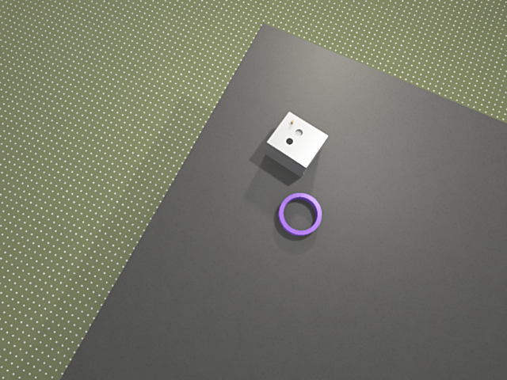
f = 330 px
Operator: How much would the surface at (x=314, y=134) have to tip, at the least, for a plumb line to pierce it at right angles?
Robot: 0 deg
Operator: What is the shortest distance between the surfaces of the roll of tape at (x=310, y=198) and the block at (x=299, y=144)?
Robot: 43 mm
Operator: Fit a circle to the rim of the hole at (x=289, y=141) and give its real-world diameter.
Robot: 16 mm
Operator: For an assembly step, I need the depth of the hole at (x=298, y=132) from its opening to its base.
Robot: 9 mm
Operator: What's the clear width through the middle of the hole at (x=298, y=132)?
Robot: 17 mm
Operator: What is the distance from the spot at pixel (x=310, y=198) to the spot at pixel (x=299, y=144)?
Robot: 123 mm
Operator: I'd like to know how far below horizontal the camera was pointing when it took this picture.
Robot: 76 deg
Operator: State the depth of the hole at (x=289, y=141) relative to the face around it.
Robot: 31 mm
